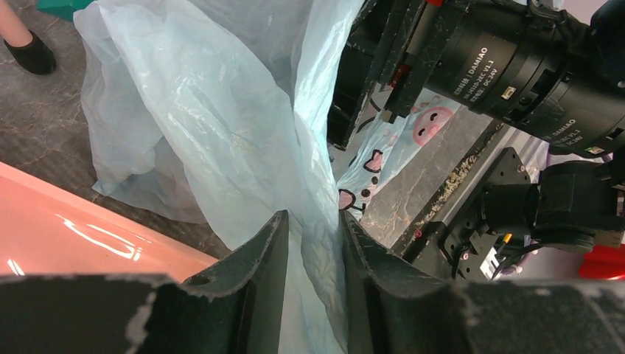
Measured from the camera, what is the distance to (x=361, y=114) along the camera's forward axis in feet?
0.583

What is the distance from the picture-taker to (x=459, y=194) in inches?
16.41

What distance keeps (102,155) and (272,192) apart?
0.131 meters

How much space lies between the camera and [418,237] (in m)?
0.384

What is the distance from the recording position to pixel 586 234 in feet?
1.031

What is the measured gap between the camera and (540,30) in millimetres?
154

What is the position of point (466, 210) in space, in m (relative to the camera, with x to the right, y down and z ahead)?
(0.188, 0.040, 0.401)

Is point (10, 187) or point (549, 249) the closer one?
point (10, 187)

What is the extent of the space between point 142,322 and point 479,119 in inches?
19.12

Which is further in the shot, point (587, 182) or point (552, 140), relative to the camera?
point (587, 182)

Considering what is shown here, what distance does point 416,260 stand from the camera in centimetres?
36.6

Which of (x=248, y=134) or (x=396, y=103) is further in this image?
(x=396, y=103)

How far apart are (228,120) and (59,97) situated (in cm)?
15.9

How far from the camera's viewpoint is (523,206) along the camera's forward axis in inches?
14.28

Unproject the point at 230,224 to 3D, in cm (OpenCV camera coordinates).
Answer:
(-4.4, 2.3, 16.1)

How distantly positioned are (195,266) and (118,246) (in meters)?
0.056

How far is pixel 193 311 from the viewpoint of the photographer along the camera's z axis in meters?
0.041
